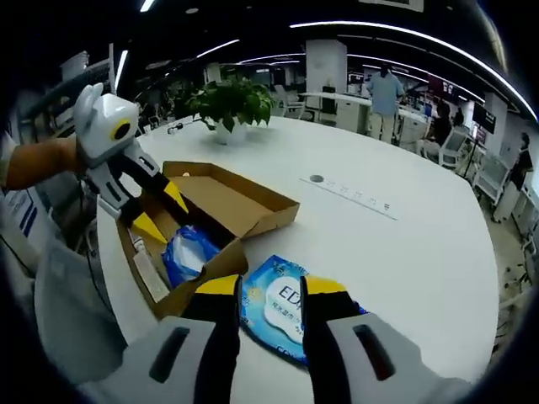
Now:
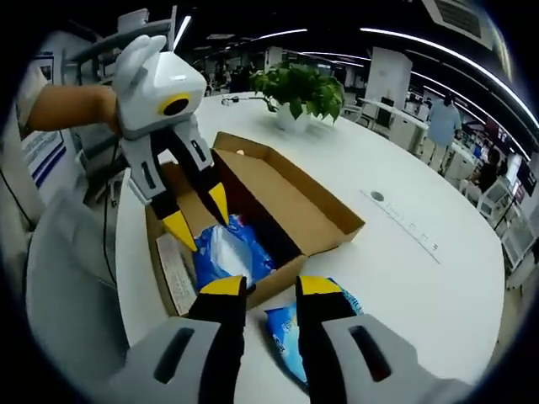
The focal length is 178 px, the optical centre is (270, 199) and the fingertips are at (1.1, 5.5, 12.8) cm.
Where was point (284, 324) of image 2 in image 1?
[243, 300]
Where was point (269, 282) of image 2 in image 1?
[214, 264]
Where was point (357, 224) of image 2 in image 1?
[290, 204]
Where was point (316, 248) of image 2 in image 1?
[249, 231]
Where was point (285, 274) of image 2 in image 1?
[226, 256]
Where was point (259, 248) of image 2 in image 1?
[210, 245]
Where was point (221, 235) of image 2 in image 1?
[180, 243]
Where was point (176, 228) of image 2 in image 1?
[145, 227]
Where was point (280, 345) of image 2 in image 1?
[244, 317]
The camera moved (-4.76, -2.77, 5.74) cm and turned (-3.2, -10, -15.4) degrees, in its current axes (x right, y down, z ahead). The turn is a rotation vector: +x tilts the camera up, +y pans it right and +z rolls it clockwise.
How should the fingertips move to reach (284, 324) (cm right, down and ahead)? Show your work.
In image 1: (243, 300)
Lens distortion: too large to triangulate
Estimated depth ≈ 16.3 cm
Right of the camera ≈ 1.6 cm
Down from the camera ≈ 14.1 cm
From the fingertips = (right, down, depth) - fingertips = (1.6, 14.1, 16.3) - (1.1, 5.5, 12.8) = (0.5, 8.6, 3.5) cm
Between the fingers? no
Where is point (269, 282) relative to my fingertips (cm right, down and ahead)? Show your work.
In image 1: (214, 264)
Lens distortion: small
Corrected for the turn = (214, 264) rotated by (3.2, 10, 15.4) degrees = (234, 238)
Disparity in y = 238 - 282 = -44 px
Pixels from centre = 238 - 199 = 39 px
Depth = (focal length × move down - pixels from centre × move ahead) / disparity = (178 × (-2.77) - 39 × 5.74) / (-44) = (-493.06 - 223.86) / (-44) = -716.92 / (-44) = 16.3 cm
Right of the camera ≈ -0.1 cm
Down from the camera ≈ 8.3 cm
From the fingertips = (right, down, depth) - fingertips = (-0.1, 8.3, 16.3) - (1.1, 5.5, 12.8) = (-1.2, 2.8, 3.5) cm
Between the fingers? no
